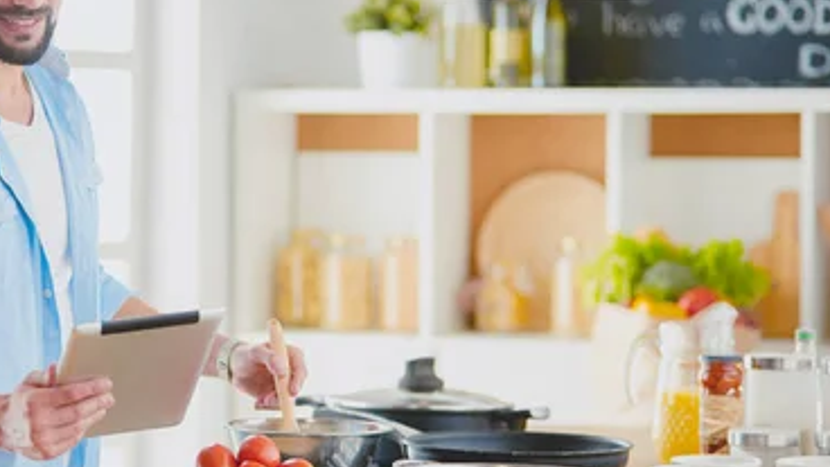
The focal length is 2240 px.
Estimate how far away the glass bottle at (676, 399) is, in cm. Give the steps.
Edge pixels: (676, 321), (676, 456)
True span ≈ 21.9 cm
Apparent span = 456 − 321 = 135 px
Distance = focal length × true span / apparent span = 2240 × 21.9 / 135 = 363.4 cm
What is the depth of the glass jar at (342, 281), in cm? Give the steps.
Edge pixels: (346, 234), (345, 331)
True span ≈ 26.2 cm
Apparent span = √((346 − 345)² + (331 − 234)²) = 97 px
Distance = focal length × true span / apparent span = 2240 × 26.2 / 97 = 605.0 cm
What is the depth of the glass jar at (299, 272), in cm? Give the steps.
Edge pixels: (300, 228), (295, 327)
True span ≈ 27.0 cm
Apparent span = √((300 − 295)² + (327 − 228)²) = 99 px
Distance = focal length × true span / apparent span = 2240 × 27.0 / 99 = 610.9 cm
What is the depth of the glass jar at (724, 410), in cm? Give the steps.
Edge pixels: (722, 355), (720, 453)
True span ≈ 16.2 cm
Apparent span = √((722 − 720)² + (453 − 355)²) = 98 px
Distance = focal length × true span / apparent span = 2240 × 16.2 / 98 = 370.3 cm
